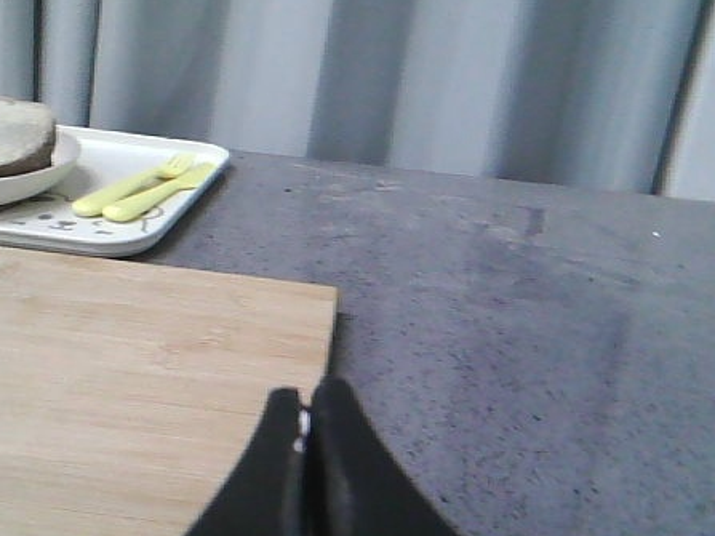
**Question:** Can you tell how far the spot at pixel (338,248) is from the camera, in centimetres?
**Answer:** approx. 53.3 centimetres

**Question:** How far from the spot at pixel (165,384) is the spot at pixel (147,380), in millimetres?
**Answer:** approx. 8 millimetres

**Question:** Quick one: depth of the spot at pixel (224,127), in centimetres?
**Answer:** approx. 79.3 centimetres

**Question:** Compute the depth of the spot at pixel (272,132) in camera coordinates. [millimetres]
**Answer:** approx. 777 millimetres

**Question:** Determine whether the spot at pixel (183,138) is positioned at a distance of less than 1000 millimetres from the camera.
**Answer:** yes

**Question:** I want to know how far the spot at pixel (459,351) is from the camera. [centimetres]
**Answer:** approx. 41.5 centimetres

